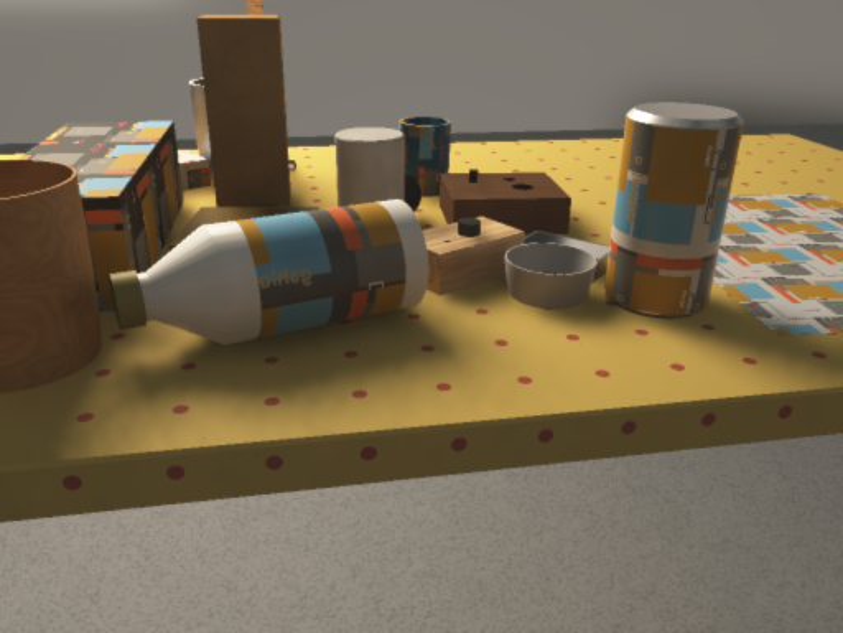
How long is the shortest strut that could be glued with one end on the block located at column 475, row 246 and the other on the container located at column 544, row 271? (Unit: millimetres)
10

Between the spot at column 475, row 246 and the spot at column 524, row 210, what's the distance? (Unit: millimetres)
119

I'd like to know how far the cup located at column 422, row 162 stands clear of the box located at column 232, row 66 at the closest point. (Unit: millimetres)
104

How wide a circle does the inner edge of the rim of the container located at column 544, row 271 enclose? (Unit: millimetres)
57

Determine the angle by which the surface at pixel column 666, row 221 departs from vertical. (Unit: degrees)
0

